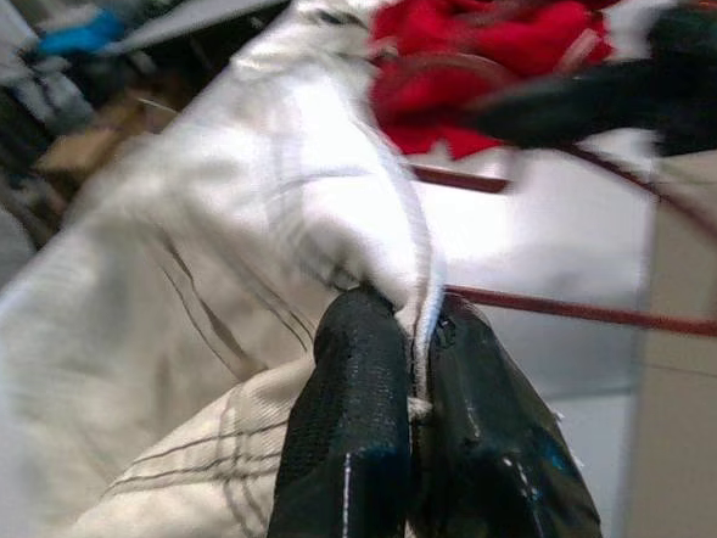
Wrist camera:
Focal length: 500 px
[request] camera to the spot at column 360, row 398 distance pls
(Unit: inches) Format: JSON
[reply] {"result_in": 2.4}
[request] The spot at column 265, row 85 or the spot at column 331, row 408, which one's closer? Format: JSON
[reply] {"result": "spot at column 331, row 408"}
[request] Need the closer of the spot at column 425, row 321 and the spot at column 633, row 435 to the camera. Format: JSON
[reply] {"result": "spot at column 425, row 321"}
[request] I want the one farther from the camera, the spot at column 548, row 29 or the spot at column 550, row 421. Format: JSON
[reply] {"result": "spot at column 548, row 29"}
